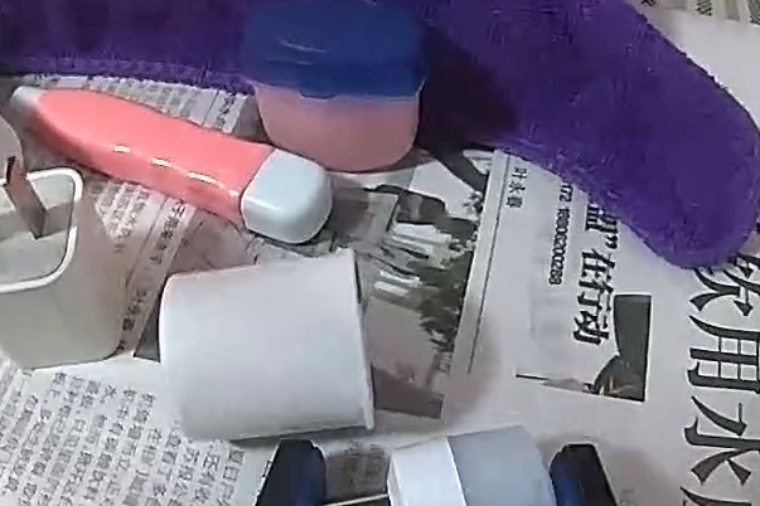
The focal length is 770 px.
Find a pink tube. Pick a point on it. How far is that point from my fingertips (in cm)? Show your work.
Where the fingertips would meet: pixel (445, 480), depth ≈ 12.9 cm
Pink tube: pixel (182, 156), depth ≈ 15.4 cm
Ahead = object depth - fingertip depth = 15.4 - 12.9 = 2.5 cm
Right of the fingertips ≈ -5.5 cm
Down from the fingertips ≈ -6.0 cm
Straight-line distance = √(ahead² + right² + down²) = √(2.5² + (-5.5)² + (-6.0)²) = 8.5 cm
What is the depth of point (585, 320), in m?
0.145
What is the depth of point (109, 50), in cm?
17.6
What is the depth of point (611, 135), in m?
0.150
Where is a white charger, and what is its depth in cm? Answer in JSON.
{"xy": [24, 269], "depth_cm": 11.8}
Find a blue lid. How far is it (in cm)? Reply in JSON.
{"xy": [339, 84], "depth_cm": 14.2}
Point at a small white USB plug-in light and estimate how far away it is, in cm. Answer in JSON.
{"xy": [465, 505], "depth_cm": 10.4}
